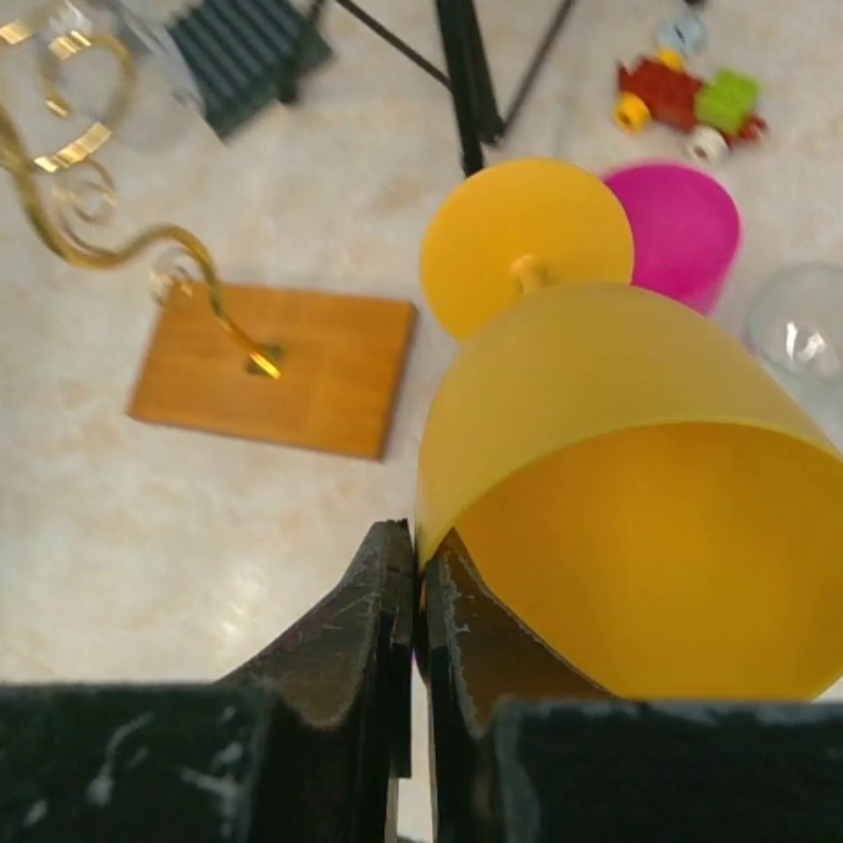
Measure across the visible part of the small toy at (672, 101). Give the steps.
Actual size ≈ 11.2 cm
Edge pixels: (618, 83), (762, 133)
Size in pixels = √((762 − 618)² + (133 − 83)²) = 152 px
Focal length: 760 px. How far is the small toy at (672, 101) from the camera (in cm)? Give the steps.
Depth = focal length × actual size ÷ size in pixels = 760 × 11.2 ÷ 152 = 56.0 cm
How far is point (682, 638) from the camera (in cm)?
15.8
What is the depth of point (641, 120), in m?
0.569
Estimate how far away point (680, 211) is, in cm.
40.2
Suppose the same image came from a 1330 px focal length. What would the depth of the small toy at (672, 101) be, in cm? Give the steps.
Depth = focal length × actual size ÷ size in pixels = 1330 × 11.2 ÷ 152 = 98.0 cm
